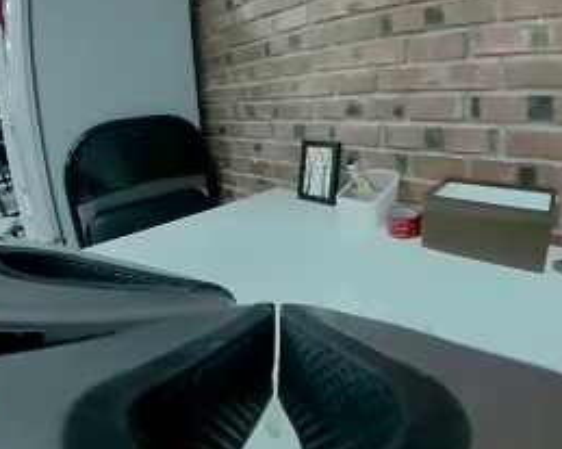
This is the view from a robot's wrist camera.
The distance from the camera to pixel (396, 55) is 22.1 inches.
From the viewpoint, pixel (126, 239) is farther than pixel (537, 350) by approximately 14.9 inches.
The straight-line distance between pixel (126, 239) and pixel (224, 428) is 26.4 inches.
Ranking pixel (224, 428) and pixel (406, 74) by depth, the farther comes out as pixel (406, 74).
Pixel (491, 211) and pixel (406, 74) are 12.2 inches apart.
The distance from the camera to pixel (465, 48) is 18.3 inches.
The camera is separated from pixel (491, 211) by 17.1 inches.
